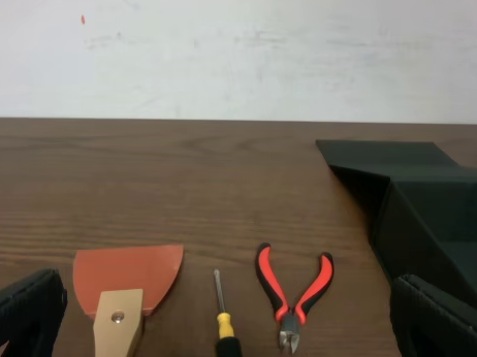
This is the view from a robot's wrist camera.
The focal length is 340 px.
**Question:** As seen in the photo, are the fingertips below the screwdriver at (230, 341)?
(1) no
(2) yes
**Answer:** 1

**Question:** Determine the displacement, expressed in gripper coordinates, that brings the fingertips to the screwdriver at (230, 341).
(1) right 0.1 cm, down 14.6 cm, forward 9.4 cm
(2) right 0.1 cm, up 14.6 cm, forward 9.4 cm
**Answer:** 1

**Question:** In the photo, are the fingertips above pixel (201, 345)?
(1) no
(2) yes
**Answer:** 2

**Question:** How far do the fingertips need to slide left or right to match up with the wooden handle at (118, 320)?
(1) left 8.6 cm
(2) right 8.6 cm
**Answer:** 1

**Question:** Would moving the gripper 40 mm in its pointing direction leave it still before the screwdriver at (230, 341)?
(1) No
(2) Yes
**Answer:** 2

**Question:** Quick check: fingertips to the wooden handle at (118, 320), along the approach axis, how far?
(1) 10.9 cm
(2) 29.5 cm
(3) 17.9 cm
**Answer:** 1

